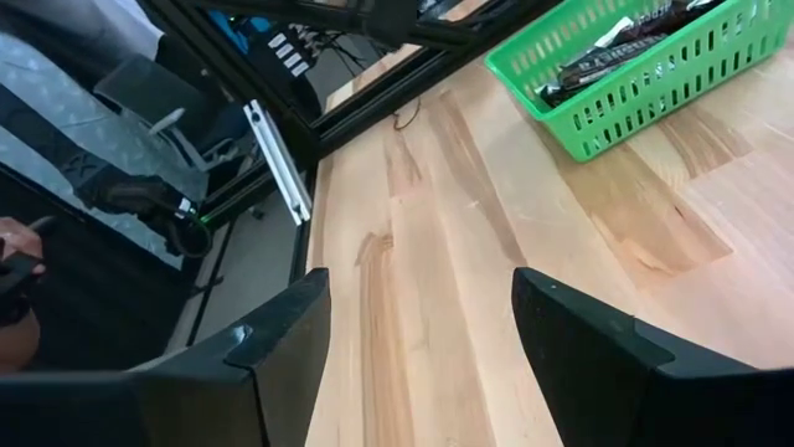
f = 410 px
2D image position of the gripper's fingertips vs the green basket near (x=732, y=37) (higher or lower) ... lower
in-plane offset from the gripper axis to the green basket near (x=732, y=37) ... 17.1 centimeters right; 7.2 centimeters up
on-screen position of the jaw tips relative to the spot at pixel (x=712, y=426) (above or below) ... above
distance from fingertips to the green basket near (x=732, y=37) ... 23.3 centimeters
